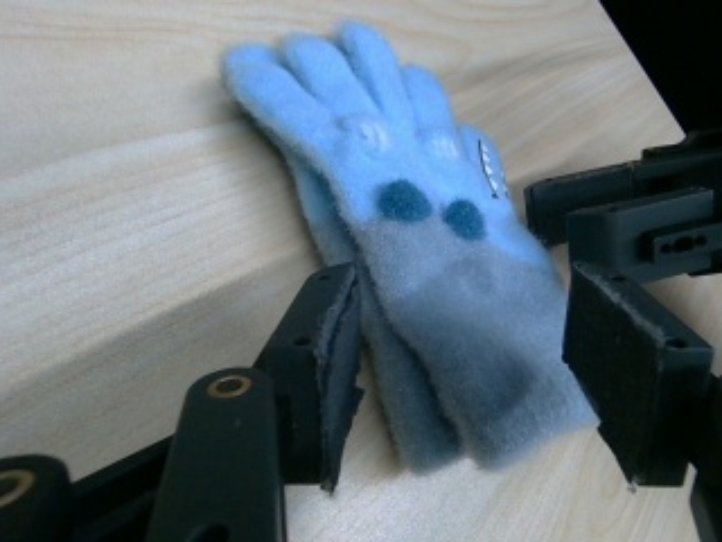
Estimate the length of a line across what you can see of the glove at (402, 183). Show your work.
Physical size: about 12.8 cm
Edge pixels: (307, 37), (564, 430)
Size in pixels = sqrt((564 - 307)^2 + (430 - 37)^2) = 470 px
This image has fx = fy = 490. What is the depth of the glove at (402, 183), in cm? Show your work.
Distance = focal length * physical size / size in pixels = 490 * 12.8 / 470 = 13.3 cm
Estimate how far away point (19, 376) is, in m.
0.084
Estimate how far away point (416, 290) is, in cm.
12.0
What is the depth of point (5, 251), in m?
0.089
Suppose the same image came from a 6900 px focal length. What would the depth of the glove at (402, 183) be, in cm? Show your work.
Distance = focal length * physical size / size in pixels = 6900 * 12.8 / 470 = 187.9 cm
